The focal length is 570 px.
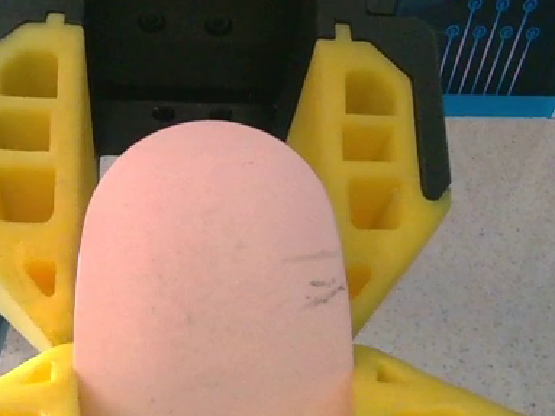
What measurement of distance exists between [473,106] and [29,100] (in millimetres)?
820

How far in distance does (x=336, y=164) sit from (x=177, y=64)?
0.180 feet

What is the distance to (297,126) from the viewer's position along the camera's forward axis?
0.435 ft

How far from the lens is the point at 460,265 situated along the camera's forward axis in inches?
22.87

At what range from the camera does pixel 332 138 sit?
4.47 inches

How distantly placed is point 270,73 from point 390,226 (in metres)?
0.058

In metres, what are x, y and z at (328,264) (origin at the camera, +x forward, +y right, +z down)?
(0.086, 0.007, 0.008)

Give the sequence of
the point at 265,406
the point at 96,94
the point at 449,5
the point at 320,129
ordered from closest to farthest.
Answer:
the point at 265,406 → the point at 320,129 → the point at 96,94 → the point at 449,5

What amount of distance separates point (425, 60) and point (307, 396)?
7.8cm

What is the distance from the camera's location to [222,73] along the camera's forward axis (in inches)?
5.74

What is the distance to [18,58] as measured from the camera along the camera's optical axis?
10.2 centimetres

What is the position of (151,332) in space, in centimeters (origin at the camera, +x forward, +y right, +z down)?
(7.8, -1.7, 1.7)

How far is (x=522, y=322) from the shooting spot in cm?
53.5

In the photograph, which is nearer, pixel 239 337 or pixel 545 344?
pixel 239 337

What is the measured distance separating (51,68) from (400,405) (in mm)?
84

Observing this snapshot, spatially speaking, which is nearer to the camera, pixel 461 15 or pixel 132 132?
pixel 132 132

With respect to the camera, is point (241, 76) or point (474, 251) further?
point (474, 251)

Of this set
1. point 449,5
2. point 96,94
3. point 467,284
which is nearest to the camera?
point 96,94

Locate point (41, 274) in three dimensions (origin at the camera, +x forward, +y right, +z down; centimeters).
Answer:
(9.5, -4.1, 1.2)

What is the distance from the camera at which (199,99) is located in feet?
0.493

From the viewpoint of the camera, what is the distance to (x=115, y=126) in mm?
148

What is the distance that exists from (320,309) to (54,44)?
0.230 ft

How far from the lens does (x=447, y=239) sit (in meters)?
0.606
